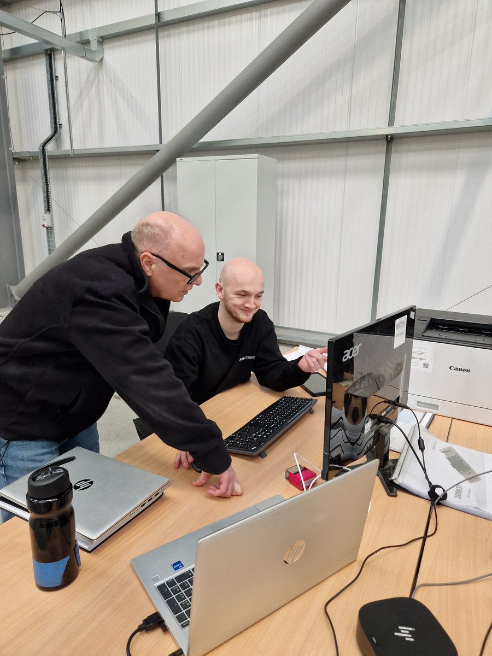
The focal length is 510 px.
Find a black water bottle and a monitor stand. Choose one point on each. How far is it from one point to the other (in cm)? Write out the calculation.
Black water bottle: at (52, 527), depth ~ 87.7 cm
Monitor stand: at (384, 460), depth ~ 127.4 cm
Difference across the image ~ 68.5 cm
Depth difference = 127.4 - 87.7 = 39.7 cm
Distance = sqrt(difference across the image**2 + depth difference**2) = sqrt(68.5**2 + 39.7**2) = 79.2 cm
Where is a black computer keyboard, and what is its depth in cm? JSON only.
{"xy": [268, 425], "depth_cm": 147.6}
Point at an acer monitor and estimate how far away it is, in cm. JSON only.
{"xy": [366, 391], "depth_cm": 114.6}
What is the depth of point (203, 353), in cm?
176.3
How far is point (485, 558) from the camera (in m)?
1.02
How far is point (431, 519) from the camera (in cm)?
112.9
